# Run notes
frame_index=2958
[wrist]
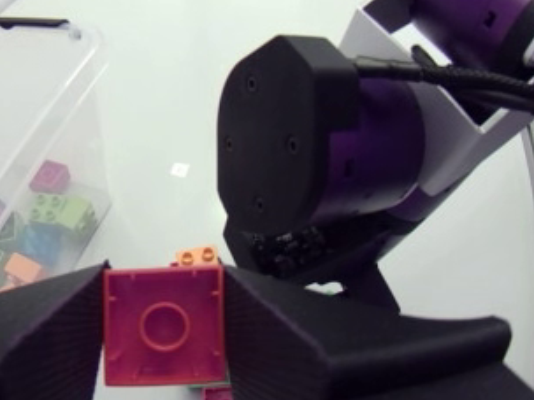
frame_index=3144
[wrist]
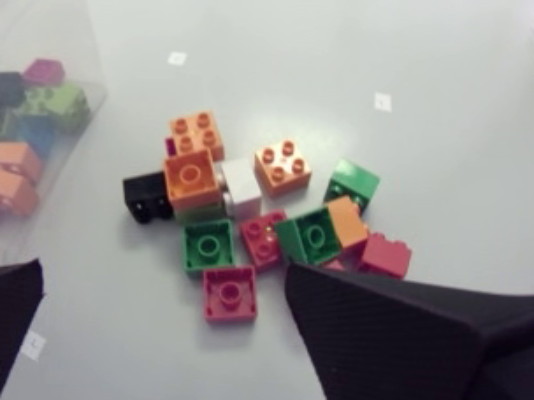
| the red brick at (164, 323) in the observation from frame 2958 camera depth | 10.0 centimetres |
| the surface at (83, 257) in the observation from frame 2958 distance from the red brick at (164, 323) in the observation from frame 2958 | 26.7 centimetres |
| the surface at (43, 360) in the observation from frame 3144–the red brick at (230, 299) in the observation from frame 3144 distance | 13.8 centimetres |
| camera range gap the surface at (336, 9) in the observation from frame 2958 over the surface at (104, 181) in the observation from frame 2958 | 26.3 centimetres |
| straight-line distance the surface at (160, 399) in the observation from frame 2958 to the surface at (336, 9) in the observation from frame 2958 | 59.0 centimetres |
